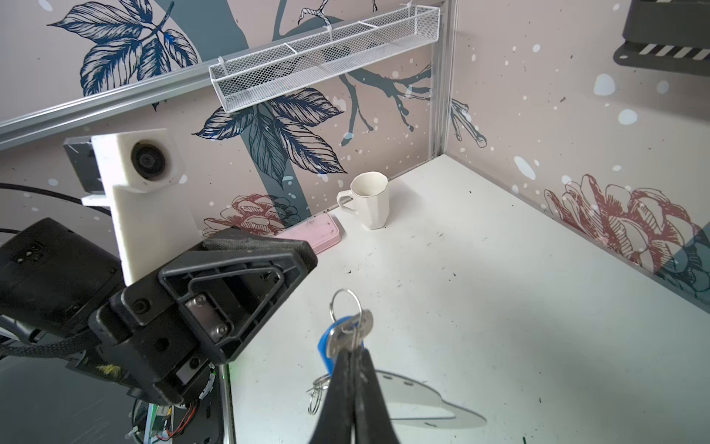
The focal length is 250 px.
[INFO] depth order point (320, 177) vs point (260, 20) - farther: Point (320, 177).
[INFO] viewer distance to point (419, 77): 678 millimetres.
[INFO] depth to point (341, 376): 77 millimetres.
